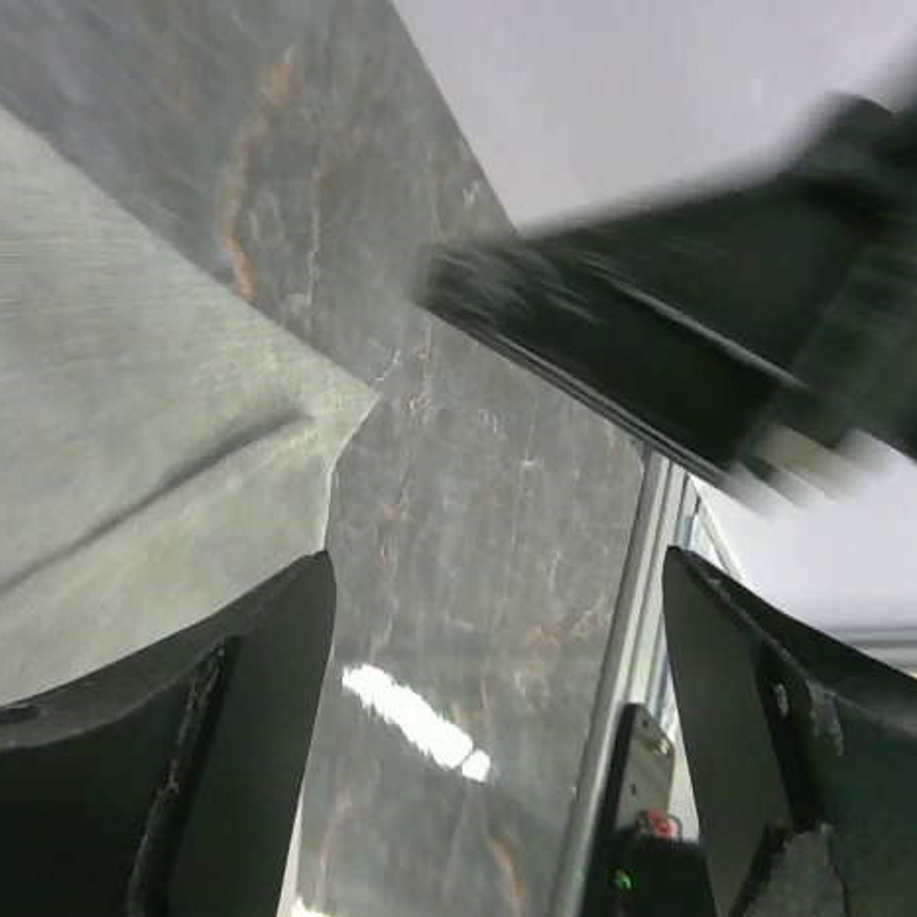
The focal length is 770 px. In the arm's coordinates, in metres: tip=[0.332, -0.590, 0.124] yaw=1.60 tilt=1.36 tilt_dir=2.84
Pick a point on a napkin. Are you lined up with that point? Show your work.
Napkin: at (42, 433)
Where the gripper would land if lowered straight down: (142, 614)
Gap right in the picture ≈ -0.034 m
Gap up in the picture ≈ 0.041 m
Picture right, in the arm's axes = (cos(yaw), sin(yaw)) = (cos(1.60), sin(1.60)) = (-0.029, 1.000)
Picture up, in the arm's axes = (-sin(yaw), cos(yaw)) = (-1.000, -0.029)
Move = gap right × picture right + gap up × picture up = -0.034 × (-0.029, 1.000) + 0.041 × (-1.000, -0.029) = (-0.040, -0.035) m
Target = tip + move = (0.332, -0.590) + (-0.040, -0.035) = (0.292, -0.625) m
Length of the move = √((-0.040)² + (-0.035)²) = 0.053 m
Lined up (within 0.02 m)? 0.053 ≥ 0.02, so no
